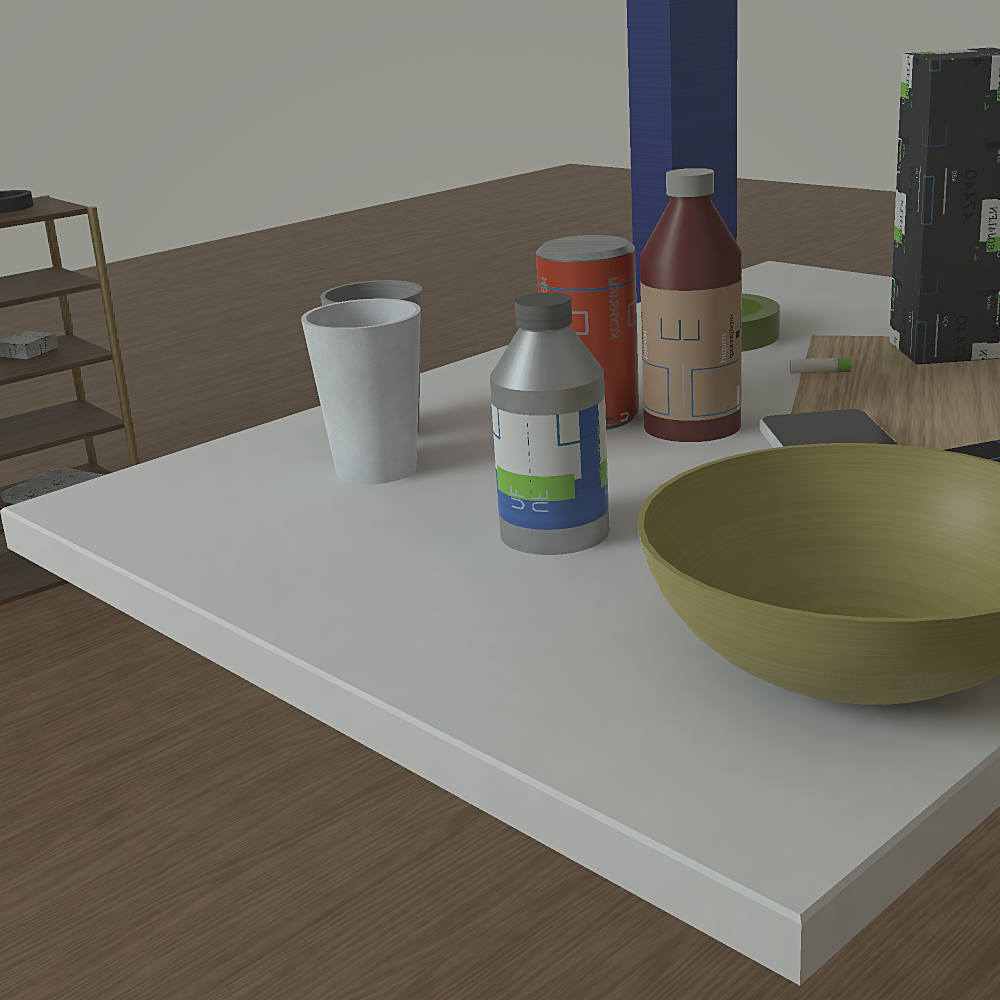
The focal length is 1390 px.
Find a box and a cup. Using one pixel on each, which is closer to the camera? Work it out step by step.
Box: at (948, 208), depth ≈ 99.5 cm
Cup: at (368, 385), depth ≈ 84.3 cm
Comparison: 84.3 < 99.5
Closer to the camera: cup
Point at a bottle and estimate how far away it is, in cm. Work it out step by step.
Pixel: (691, 316)
Edges: (691, 168), (691, 441)
Size in pixels = 441 - 168 = 273 px
Actual size ≈ 17.4 cm
Distance from the camera = focal length * actual size / size in pixels = 1390 * 17.4 / 273 = 88.6 cm
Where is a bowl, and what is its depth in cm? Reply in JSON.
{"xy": [837, 561], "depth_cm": 69.1}
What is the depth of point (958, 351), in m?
1.035
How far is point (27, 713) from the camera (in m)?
2.167
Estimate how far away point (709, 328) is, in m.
0.883
